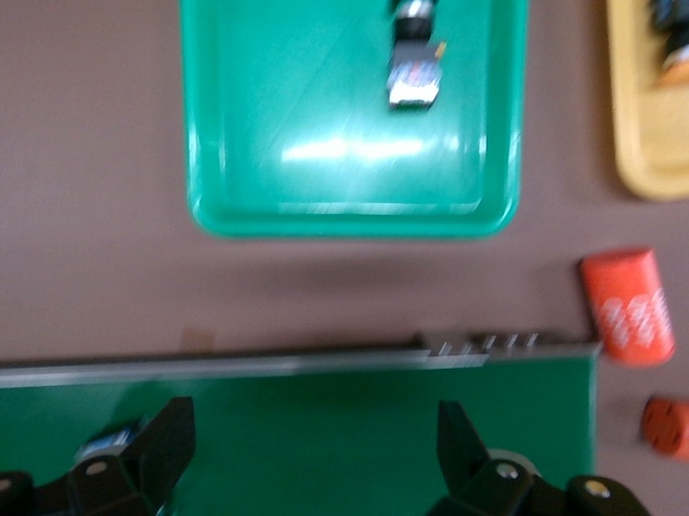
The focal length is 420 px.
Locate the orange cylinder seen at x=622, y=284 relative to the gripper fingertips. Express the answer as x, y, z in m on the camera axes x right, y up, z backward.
0.215, 0.042, -0.142
